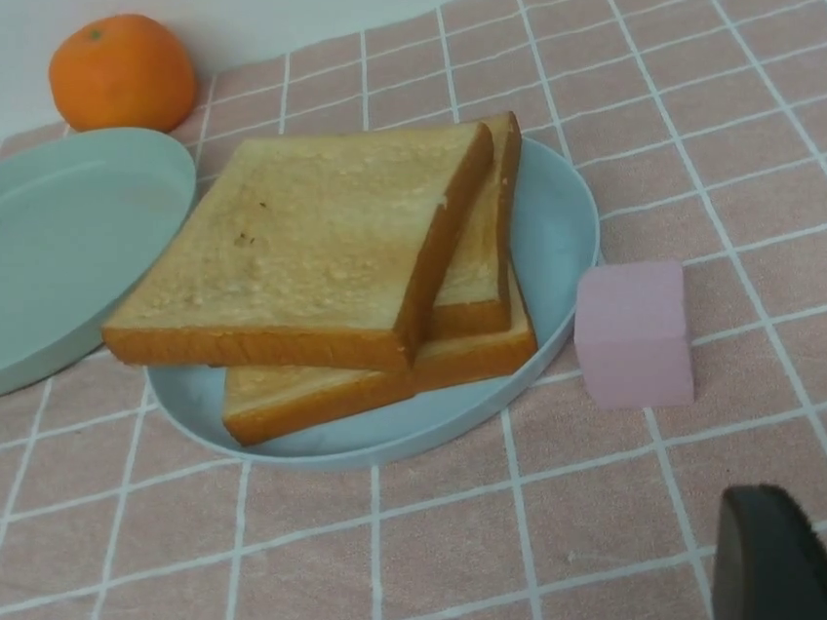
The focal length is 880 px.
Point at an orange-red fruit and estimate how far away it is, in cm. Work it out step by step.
Location: (122, 79)
Endpoints: (122, 125), (124, 14)
Span in pixels = sqrt((124 - 122)**2 + (125 - 14)**2) = 111 px
Physical span ~ 6.3 cm
Distance = focal length * physical span / span in pixels = 880 * 6.3 / 111 = 49.9 cm
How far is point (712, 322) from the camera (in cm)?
31.5
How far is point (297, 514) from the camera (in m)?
0.30
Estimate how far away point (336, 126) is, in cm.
47.7
